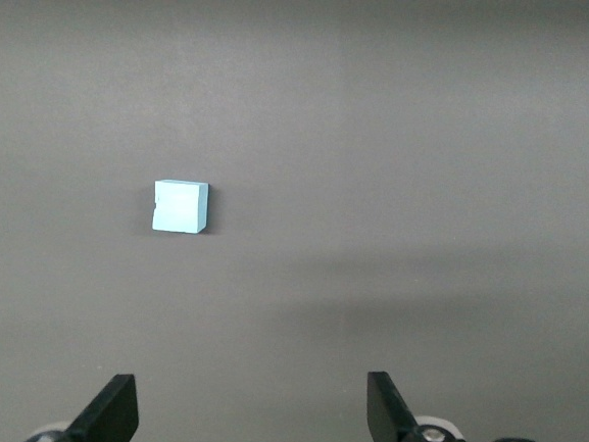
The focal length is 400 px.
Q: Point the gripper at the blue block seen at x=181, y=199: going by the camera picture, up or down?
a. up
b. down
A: a
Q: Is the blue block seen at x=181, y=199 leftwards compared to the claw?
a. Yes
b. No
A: a
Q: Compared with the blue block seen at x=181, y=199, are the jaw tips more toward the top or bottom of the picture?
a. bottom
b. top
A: a
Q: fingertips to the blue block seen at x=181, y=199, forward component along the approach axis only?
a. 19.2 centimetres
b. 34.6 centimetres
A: b
